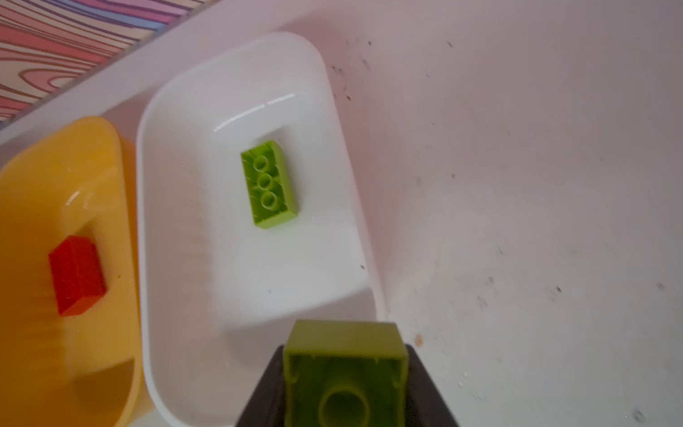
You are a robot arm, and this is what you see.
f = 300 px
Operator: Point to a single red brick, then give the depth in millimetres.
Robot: (76,277), 281 millimetres
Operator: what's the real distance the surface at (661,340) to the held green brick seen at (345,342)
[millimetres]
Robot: 225 millimetres
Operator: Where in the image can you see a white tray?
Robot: (185,295)
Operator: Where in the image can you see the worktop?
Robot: (579,155)
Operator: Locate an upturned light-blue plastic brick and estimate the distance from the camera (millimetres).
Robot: no upturned light-blue plastic brick in view
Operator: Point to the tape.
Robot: not in the image
